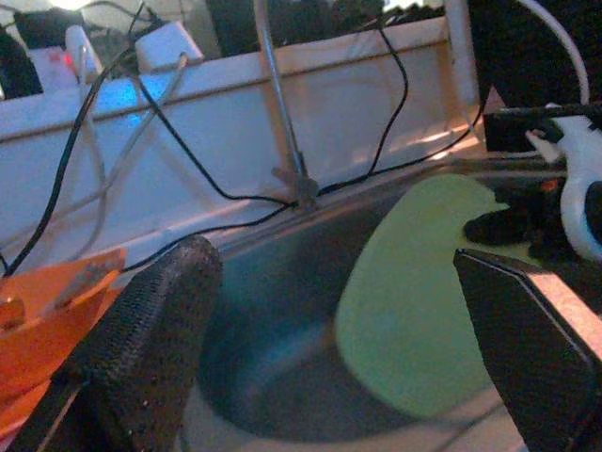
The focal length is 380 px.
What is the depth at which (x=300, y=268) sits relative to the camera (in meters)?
0.531

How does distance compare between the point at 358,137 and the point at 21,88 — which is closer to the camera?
the point at 21,88

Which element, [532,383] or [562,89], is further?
[562,89]

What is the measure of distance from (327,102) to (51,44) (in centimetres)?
38.6

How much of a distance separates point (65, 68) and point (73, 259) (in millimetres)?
244

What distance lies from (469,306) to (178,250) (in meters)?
0.073

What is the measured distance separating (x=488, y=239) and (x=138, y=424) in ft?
0.967

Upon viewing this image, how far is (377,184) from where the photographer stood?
0.628 m

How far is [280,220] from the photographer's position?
1.872 ft

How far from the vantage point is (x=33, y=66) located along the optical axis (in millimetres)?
476

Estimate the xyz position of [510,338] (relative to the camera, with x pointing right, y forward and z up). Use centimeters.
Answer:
(4.2, 7.8, -2.2)

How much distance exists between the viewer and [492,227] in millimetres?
300

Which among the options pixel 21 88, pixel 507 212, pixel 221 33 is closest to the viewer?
pixel 507 212

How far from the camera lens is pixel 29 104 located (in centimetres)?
43.5

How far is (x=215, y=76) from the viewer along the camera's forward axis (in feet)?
1.679

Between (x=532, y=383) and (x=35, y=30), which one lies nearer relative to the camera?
(x=532, y=383)

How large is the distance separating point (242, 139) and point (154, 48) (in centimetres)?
16.2

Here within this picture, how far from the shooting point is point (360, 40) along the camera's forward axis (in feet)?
1.937

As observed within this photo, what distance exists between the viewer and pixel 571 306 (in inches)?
2.66

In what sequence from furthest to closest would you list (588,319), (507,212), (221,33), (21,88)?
(221,33) → (21,88) → (507,212) → (588,319)

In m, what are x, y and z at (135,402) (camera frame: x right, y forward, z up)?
(-0.028, 0.062, -0.028)

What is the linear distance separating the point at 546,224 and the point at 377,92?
0.451 metres

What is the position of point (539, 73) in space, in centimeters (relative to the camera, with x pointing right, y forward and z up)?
(30.6, 49.4, 20.3)
